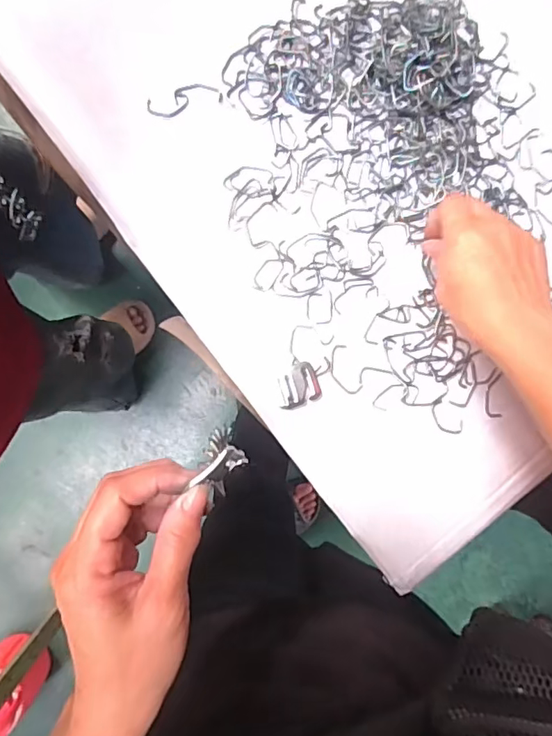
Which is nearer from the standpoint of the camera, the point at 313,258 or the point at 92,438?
the point at 313,258

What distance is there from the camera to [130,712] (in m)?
0.238

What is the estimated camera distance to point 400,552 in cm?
41.1

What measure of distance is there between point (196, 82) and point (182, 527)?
341 millimetres

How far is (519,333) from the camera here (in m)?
0.315

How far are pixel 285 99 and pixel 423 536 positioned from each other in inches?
14.17

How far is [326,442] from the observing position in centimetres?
41.2

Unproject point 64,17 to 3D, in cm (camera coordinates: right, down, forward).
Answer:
(-16.3, -26.9, 40.6)

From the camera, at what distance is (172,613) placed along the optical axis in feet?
0.792

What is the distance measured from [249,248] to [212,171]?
66 mm

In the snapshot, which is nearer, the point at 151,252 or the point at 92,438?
the point at 151,252

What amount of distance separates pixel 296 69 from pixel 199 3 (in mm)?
92

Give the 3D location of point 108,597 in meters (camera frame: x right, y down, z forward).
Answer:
(-0.075, 0.103, 0.237)

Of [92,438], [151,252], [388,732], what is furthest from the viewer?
[92,438]

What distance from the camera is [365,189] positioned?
42.1cm

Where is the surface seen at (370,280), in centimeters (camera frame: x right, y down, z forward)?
(7.5, -6.9, 41.8)

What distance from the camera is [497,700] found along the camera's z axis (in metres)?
0.284

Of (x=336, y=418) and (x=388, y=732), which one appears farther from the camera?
(x=336, y=418)

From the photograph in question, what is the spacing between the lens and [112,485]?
0.815 ft

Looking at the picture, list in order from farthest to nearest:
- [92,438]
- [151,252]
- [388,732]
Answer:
[92,438], [151,252], [388,732]

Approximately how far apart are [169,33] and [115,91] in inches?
2.52

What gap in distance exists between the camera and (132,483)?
0.821 ft

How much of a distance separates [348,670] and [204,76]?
17.12 inches
